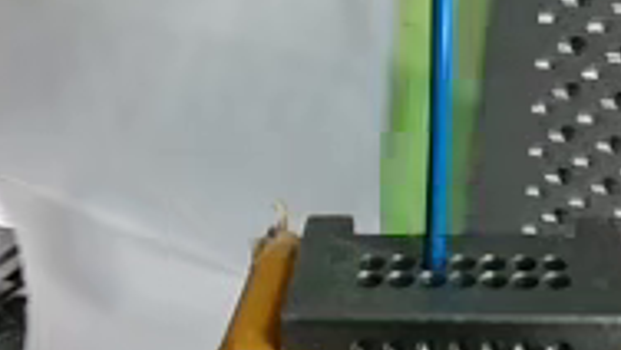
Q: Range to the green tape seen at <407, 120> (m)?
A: 0.433 m
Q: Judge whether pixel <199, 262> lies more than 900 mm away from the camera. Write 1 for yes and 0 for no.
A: 0
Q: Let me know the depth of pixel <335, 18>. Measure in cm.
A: 42.8 cm
